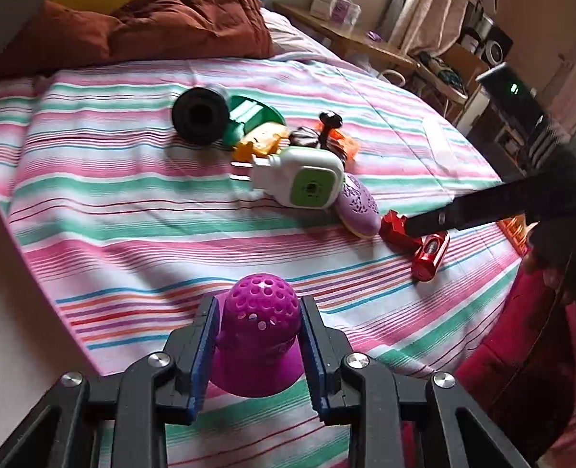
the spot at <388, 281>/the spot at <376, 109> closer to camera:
the spot at <388, 281>
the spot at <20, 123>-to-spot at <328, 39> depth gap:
665 millimeters
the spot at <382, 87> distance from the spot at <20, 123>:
701 millimeters
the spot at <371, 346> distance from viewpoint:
188 millimeters
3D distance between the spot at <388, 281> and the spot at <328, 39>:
965 millimeters
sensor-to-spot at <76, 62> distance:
275 millimeters
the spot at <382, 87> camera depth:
616 millimeters
